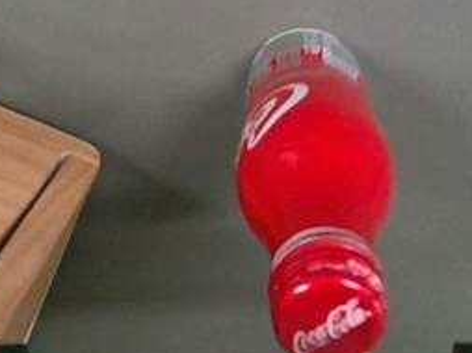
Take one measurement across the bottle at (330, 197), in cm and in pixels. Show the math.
Physical size ≈ 4.8 cm
Opposite edges: (238, 197), (391, 197)
Apparent size = 391 − 238 = 153 px
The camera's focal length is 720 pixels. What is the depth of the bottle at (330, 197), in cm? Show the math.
Distance from the camera = focal length × physical size ÷ apparent size = 720 × 4.8 ÷ 153 = 22.6 cm
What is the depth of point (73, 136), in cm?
33.8
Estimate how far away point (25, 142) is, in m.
0.31
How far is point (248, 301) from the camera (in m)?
0.38
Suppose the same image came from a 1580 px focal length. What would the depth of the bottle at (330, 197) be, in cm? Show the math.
Distance from the camera = focal length × physical size ÷ apparent size = 1580 × 4.8 ÷ 153 = 49.6 cm
